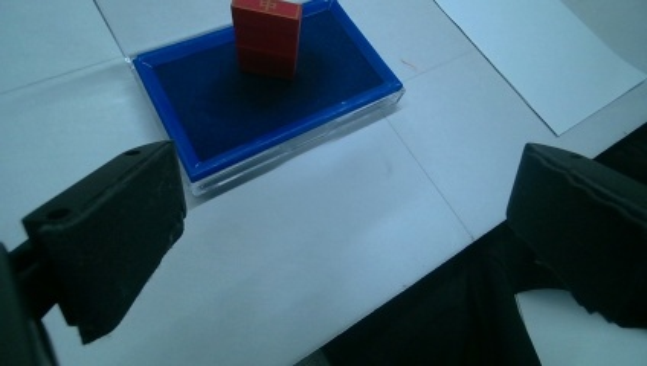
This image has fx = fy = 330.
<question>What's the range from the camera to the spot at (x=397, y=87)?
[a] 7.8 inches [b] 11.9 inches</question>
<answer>a</answer>
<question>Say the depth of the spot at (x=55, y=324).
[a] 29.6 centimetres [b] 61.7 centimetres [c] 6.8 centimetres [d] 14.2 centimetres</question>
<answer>d</answer>
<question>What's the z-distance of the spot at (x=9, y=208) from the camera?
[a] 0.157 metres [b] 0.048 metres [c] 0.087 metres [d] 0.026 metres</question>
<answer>a</answer>
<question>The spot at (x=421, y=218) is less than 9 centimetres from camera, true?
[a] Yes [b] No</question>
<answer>b</answer>
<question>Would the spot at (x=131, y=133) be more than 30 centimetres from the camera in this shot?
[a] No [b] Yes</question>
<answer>a</answer>
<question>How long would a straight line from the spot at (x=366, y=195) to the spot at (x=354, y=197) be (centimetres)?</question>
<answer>0.7 centimetres</answer>
